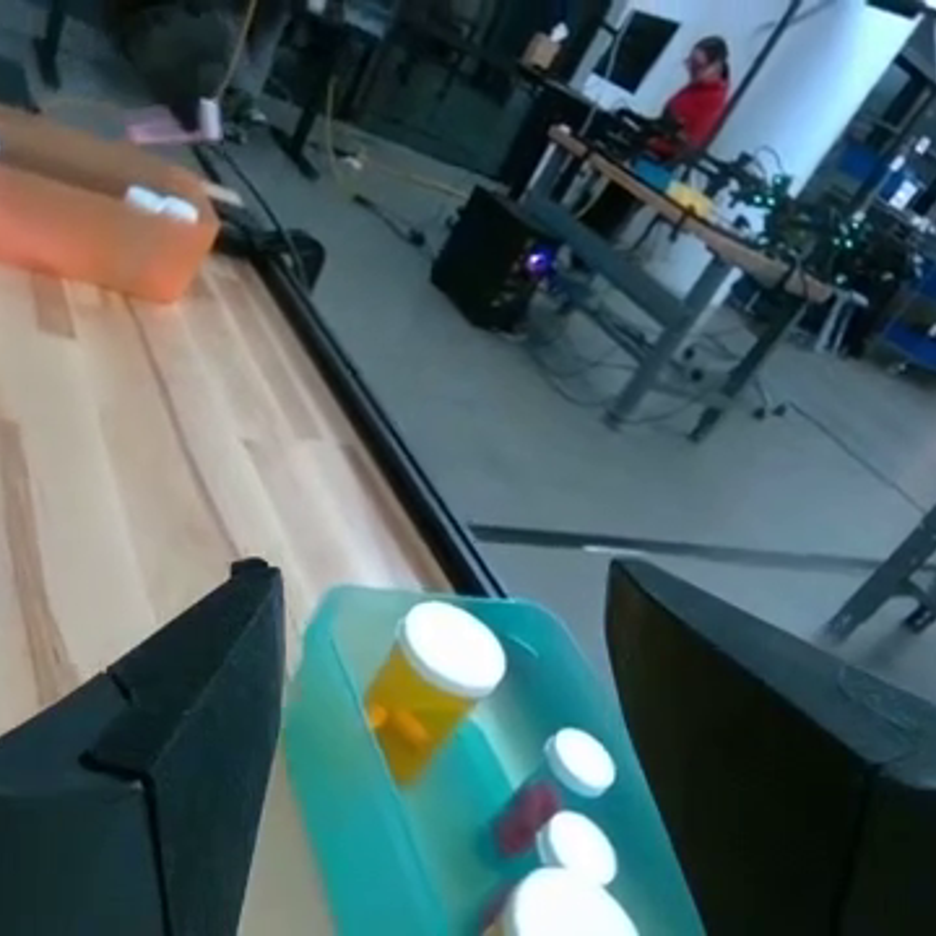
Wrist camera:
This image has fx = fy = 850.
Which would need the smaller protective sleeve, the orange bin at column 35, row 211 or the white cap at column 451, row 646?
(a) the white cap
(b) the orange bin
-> a
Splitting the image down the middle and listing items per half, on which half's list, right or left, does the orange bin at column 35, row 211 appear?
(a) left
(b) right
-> a
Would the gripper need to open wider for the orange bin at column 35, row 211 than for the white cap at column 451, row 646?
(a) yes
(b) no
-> a
